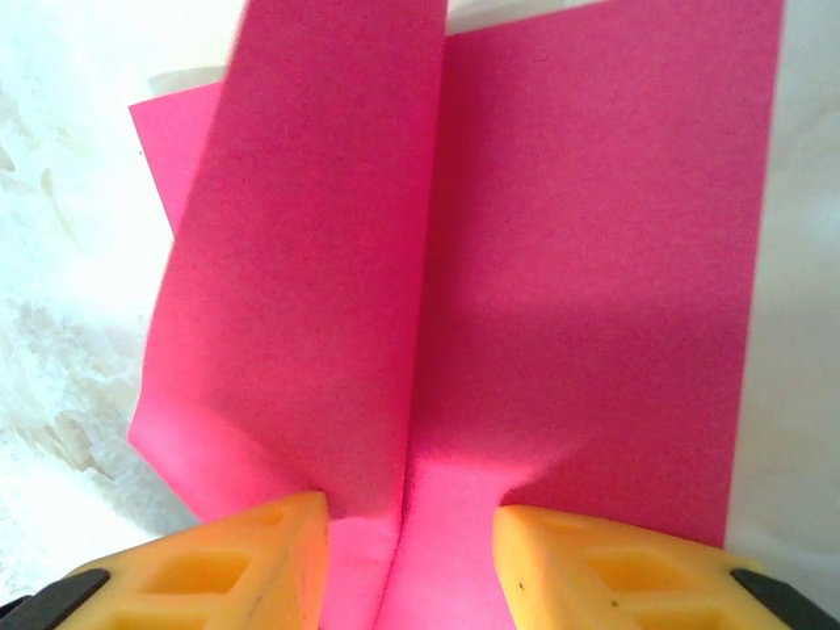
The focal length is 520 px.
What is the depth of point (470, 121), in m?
0.064
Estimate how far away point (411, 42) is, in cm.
6.1
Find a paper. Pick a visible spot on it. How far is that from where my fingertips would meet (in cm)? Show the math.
Where the fingertips would meet: at (424, 515), depth ≈ 9.3 cm
Paper: at (601, 154), depth ≈ 5.8 cm
Ahead = object depth - fingertip depth = 5.8 - 9.3 = -3.5 cm
Right of the fingertips ≈ 2.0 cm
Down from the fingertips ≈ -5.4 cm
Straight-line distance = √(ahead² + right² + down²) = √((-3.5)² + 2.0² + (-5.4)²) = 6.7 cm
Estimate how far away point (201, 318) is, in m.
0.090
